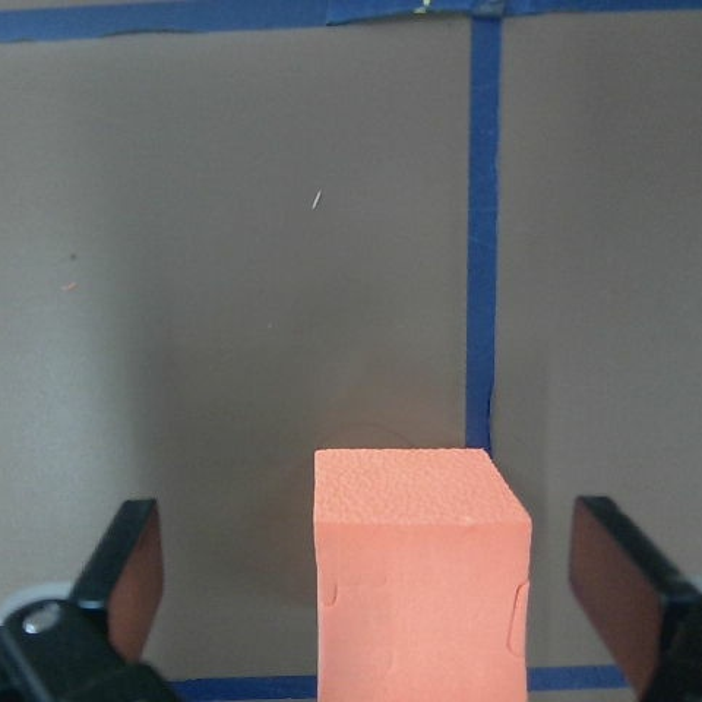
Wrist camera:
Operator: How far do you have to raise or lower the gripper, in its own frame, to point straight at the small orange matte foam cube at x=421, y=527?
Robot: 1.5 cm down
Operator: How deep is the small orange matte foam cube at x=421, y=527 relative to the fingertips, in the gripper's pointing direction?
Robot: 2.4 cm
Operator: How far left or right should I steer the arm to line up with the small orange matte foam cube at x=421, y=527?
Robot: 1.7 cm to the right
